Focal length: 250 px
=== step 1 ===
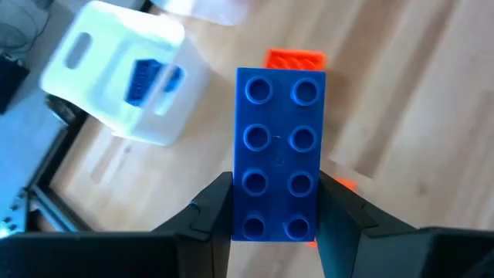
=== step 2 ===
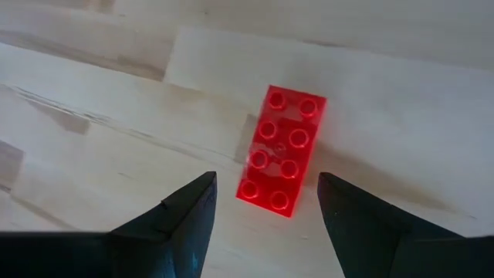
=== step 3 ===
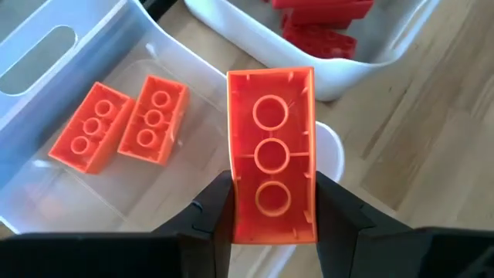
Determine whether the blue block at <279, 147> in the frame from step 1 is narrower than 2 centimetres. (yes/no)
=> No
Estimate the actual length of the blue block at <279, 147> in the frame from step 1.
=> Measured along its longest side, the blue block at <279, 147> in the frame from step 1 is about 6 centimetres.
